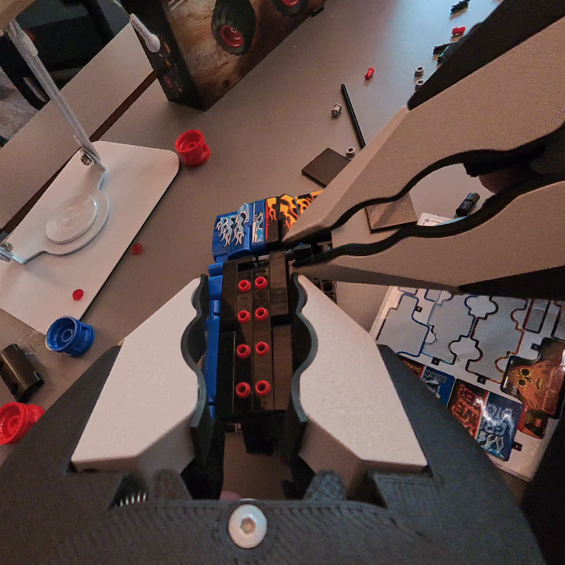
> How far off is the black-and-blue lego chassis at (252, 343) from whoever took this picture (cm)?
12.6 cm
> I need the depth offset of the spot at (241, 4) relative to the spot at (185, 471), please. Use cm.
17.2 cm
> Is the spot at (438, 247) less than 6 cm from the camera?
no
